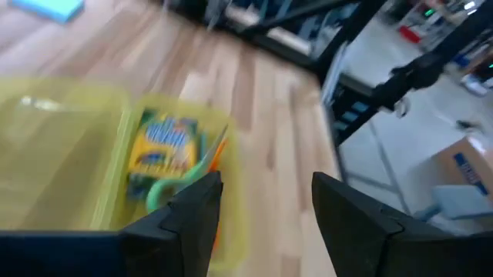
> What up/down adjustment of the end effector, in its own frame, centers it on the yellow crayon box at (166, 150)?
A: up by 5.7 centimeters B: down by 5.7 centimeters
B
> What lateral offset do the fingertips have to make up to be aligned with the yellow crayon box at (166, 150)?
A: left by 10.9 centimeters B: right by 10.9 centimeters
A
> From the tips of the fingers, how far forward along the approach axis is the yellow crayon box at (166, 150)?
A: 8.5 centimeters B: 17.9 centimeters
B
